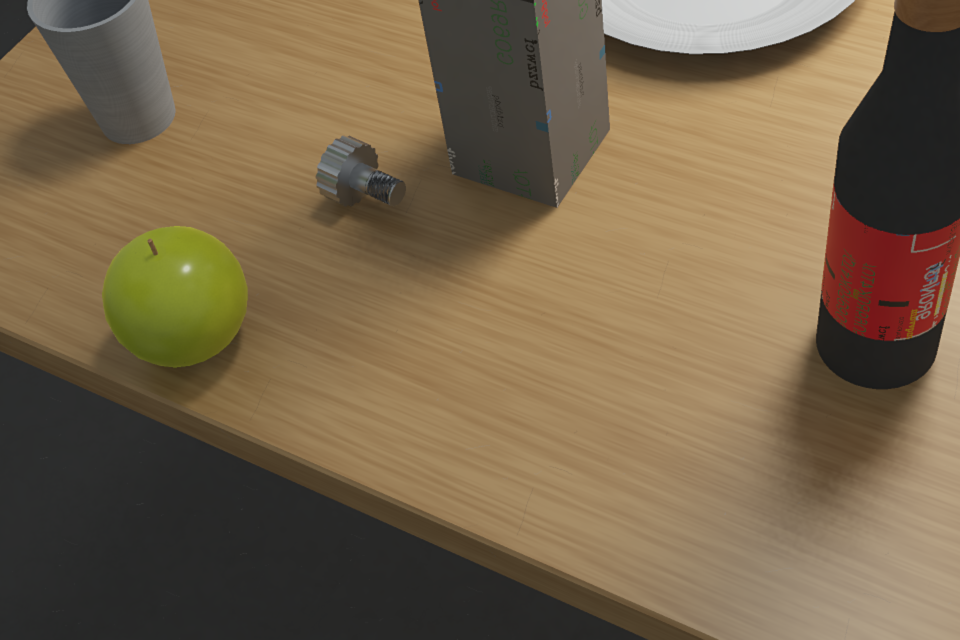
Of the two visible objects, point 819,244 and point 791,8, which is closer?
point 819,244

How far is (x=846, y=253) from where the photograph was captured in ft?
2.029

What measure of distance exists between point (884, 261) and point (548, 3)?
20.9cm

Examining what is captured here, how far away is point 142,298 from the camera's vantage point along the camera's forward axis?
0.691 metres

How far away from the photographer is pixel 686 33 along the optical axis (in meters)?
0.843

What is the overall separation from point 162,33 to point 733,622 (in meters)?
0.559

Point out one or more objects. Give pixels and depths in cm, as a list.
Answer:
- bolt (355,174): 78.0 cm

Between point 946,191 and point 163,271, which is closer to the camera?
point 946,191

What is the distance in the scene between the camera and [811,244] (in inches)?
29.16

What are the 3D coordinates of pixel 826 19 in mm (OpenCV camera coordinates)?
(208, -180, 822)

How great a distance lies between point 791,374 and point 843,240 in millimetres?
98

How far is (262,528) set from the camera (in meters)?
1.755

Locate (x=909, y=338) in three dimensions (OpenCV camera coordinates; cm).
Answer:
(20.3, 0.9, 64.6)

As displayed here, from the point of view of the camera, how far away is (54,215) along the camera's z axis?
0.826 meters

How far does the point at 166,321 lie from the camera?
0.692 meters

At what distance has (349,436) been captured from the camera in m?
0.699

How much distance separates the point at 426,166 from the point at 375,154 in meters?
0.035

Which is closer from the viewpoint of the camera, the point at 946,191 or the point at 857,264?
the point at 946,191
